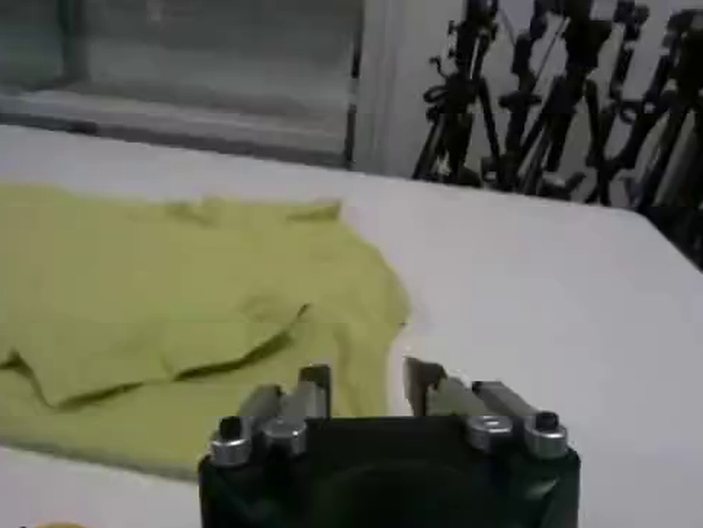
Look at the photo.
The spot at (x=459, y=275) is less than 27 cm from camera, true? no
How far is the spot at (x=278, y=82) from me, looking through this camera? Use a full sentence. From the viewpoint of this photo, the spot at (x=278, y=82) is 145.2 cm away.
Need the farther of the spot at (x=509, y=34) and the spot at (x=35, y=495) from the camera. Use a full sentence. Seen from the camera, of the spot at (x=509, y=34) and the spot at (x=35, y=495) the further one is the spot at (x=509, y=34).
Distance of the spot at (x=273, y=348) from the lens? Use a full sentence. The image puts the spot at (x=273, y=348) at a depth of 33.6 cm.
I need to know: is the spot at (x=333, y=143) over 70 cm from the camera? yes
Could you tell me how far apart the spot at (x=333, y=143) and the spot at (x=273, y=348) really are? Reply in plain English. Straight-line distance, the spot at (x=333, y=143) to the spot at (x=273, y=348): 88.7 cm.
